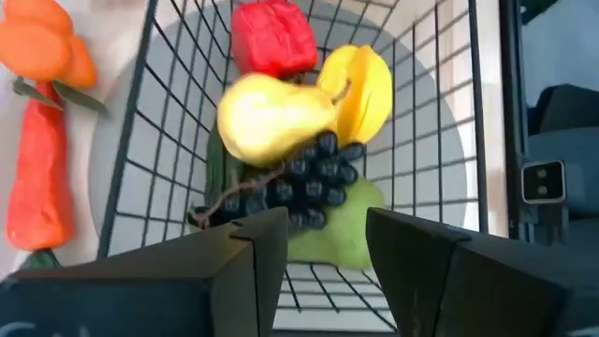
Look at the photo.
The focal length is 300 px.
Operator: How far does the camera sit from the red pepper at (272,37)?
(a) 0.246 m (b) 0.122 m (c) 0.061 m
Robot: (a) 0.246 m
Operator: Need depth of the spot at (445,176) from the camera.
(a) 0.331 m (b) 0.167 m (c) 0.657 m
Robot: (a) 0.331 m
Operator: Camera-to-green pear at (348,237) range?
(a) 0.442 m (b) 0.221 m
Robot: (b) 0.221 m
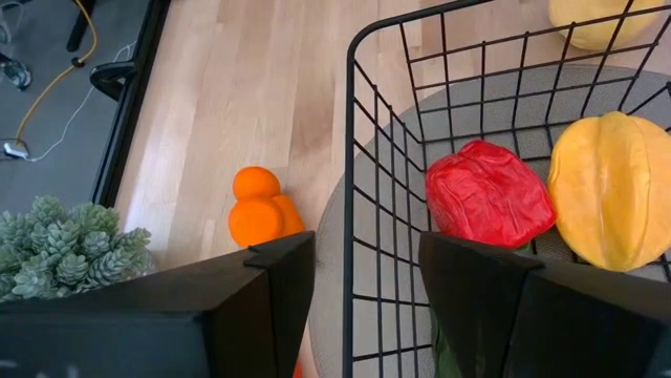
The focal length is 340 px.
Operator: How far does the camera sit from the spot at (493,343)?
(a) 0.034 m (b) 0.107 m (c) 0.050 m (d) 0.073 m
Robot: (d) 0.073 m
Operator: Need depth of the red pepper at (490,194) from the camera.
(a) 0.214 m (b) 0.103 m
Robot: (a) 0.214 m
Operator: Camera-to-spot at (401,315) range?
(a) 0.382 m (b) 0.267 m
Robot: (b) 0.267 m
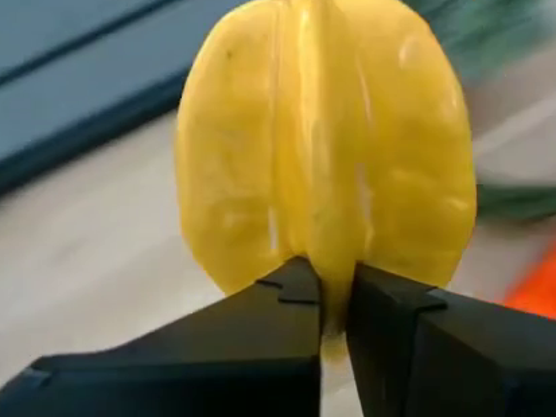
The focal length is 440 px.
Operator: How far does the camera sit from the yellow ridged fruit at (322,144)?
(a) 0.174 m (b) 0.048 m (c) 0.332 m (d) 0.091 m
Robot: (d) 0.091 m
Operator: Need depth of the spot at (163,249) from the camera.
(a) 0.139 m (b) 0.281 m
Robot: (b) 0.281 m
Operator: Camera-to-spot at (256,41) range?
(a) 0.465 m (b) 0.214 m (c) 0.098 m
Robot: (c) 0.098 m
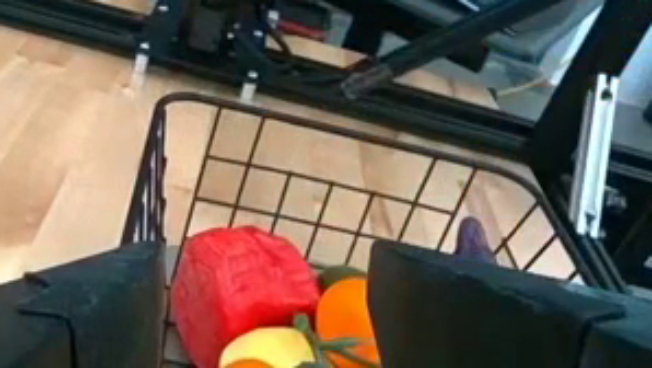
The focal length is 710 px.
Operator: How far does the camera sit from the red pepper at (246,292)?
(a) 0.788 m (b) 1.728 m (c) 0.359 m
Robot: (c) 0.359 m
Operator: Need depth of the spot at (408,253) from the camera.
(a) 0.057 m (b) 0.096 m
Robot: (b) 0.096 m
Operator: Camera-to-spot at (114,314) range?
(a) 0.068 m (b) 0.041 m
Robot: (a) 0.068 m
